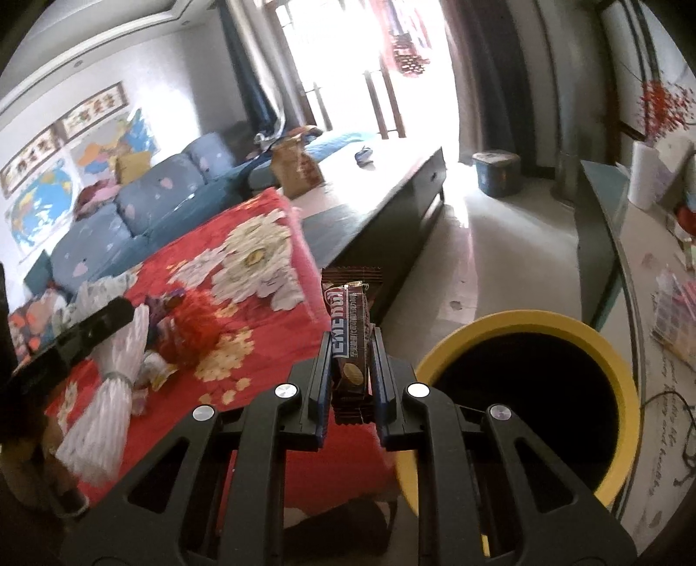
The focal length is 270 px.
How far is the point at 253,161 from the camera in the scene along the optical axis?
2186 millimetres

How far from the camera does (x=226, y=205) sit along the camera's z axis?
2.021 m

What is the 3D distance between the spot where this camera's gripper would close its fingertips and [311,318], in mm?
156

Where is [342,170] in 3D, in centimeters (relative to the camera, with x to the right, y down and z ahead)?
(-2.7, -51.5, 122.8)

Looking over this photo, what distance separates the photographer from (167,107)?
213.0cm

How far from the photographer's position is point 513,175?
1360mm

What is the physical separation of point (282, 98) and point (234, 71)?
684mm

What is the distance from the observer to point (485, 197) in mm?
1503

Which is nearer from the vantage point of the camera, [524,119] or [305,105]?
[524,119]

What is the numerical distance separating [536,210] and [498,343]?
141.6 cm

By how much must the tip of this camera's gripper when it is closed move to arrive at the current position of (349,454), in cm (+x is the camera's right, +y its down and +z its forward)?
(0.0, 9.1, 3.3)

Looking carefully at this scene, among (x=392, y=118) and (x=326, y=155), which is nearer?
(x=326, y=155)

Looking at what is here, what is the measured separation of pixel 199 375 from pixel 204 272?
246 millimetres

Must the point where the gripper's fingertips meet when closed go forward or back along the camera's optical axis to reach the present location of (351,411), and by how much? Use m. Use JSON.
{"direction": "back", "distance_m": 0.027}

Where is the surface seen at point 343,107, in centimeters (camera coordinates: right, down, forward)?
(-4.8, -171.3, 232.5)

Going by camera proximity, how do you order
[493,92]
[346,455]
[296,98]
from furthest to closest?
[296,98], [493,92], [346,455]

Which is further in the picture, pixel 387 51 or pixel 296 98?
pixel 296 98

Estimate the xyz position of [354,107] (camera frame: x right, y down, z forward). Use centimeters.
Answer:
(6.4, -167.5, 227.2)

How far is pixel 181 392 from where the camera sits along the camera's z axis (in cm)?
24.3

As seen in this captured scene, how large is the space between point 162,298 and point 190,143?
309.3 centimetres

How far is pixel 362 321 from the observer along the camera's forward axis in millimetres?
115

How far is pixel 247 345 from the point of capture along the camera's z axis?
273 mm

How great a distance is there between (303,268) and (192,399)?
0.762 feet

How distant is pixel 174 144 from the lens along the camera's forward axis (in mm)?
2358

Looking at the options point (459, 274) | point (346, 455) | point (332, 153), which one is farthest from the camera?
point (332, 153)

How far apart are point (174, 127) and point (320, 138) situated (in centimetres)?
193.0

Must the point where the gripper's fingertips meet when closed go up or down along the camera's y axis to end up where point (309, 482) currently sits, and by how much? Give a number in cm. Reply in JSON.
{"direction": "down", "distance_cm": 11.2}
